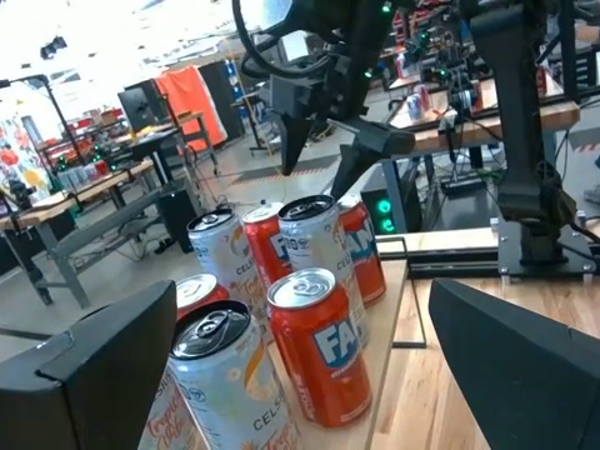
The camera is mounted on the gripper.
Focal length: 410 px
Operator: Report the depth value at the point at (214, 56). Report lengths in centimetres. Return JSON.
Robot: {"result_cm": 541.8}
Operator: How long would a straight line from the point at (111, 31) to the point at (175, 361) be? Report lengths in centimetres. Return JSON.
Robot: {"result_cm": 569.6}
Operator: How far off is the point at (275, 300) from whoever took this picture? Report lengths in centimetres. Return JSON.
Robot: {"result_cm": 30.3}
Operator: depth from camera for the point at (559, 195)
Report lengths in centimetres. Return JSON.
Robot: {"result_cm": 61.9}
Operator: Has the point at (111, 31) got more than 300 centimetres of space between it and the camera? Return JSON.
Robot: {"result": true}
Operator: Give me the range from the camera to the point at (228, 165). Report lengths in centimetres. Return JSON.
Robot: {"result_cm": 550.6}
